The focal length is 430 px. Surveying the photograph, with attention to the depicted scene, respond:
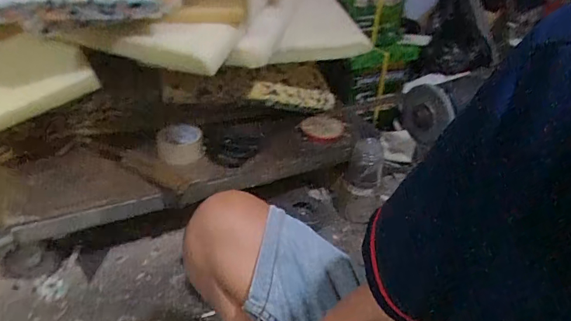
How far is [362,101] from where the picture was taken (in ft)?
4.287

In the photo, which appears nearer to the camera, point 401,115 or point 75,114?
point 75,114

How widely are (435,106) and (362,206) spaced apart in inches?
14.33

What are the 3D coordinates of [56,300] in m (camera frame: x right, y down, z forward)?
(-0.439, 0.269, 0.828)

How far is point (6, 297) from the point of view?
0.807m

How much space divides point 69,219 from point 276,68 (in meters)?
0.547

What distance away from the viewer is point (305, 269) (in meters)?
0.473

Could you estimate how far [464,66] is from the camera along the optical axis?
5.231 feet

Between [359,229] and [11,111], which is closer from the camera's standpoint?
[11,111]

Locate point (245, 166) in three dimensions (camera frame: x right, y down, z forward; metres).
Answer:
(-0.089, 0.014, 0.960)

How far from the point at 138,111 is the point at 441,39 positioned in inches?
42.33

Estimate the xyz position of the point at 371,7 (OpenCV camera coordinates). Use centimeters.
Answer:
(25.0, -44.8, 126.3)

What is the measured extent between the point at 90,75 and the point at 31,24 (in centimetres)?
15.0

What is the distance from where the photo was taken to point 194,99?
93.5 cm

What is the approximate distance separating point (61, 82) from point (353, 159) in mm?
666

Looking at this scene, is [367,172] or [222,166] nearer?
[222,166]

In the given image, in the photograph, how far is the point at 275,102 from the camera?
104.5cm

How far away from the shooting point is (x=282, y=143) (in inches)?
40.38

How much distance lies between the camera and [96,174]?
87.8cm

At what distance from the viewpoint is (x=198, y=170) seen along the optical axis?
901 millimetres

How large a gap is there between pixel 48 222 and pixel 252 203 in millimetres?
462

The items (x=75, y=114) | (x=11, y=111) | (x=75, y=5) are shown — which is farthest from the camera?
(x=75, y=114)

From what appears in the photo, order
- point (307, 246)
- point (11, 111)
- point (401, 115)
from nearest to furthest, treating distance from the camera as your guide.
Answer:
point (307, 246) < point (11, 111) < point (401, 115)
